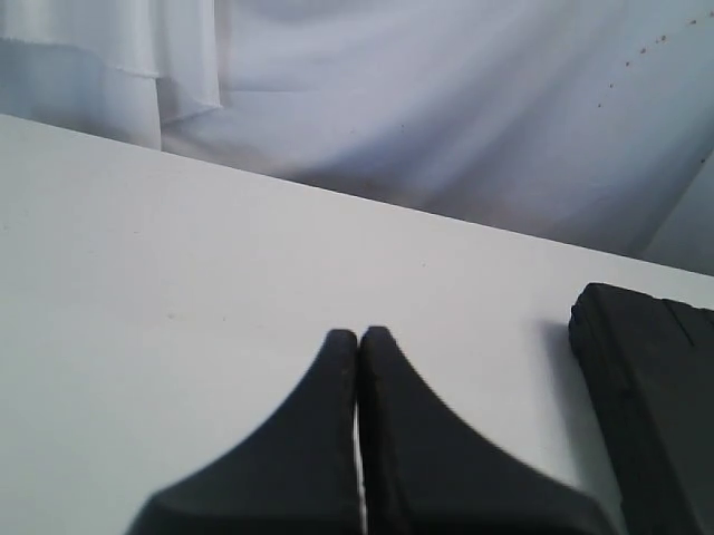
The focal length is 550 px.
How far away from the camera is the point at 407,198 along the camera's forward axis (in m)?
0.913

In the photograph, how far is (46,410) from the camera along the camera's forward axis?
1.177ft

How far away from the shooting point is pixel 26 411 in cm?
35.5

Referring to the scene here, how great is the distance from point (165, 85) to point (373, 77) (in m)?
0.307

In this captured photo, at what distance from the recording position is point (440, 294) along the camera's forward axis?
0.555m

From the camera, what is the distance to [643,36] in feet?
2.485

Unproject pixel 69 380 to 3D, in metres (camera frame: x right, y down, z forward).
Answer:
(-0.197, 0.095, 0.383)

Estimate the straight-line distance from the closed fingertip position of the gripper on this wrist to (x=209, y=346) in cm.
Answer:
33.9

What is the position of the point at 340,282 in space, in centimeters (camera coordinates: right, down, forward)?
(-1.4, 3.9, 54.1)

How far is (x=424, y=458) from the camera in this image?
2.65 inches

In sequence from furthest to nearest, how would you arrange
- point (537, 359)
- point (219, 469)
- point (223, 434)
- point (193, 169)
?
point (193, 169), point (537, 359), point (223, 434), point (219, 469)

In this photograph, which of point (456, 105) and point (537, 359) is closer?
point (537, 359)

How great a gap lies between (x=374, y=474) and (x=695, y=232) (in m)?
0.922

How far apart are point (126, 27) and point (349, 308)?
0.509 meters

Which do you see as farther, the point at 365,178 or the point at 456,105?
the point at 365,178

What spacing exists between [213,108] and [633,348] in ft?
2.171

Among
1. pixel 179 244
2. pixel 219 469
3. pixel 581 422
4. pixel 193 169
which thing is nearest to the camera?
pixel 219 469

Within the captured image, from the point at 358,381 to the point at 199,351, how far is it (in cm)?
35.8

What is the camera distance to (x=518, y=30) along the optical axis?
29.67 inches

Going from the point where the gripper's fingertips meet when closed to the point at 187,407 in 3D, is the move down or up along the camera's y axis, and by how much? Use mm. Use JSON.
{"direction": "down", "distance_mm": 82}

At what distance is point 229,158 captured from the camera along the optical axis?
0.900 metres

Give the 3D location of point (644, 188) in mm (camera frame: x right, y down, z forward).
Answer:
(455, -85, 872)

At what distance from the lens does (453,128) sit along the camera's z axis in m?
0.842

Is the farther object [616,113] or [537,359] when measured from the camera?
[616,113]

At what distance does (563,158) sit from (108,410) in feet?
2.412

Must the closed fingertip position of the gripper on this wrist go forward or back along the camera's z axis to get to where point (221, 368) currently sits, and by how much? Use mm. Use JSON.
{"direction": "forward", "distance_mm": 298}

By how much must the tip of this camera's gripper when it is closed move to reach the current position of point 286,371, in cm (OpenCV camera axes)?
(-5.5, 6.8, 30.7)
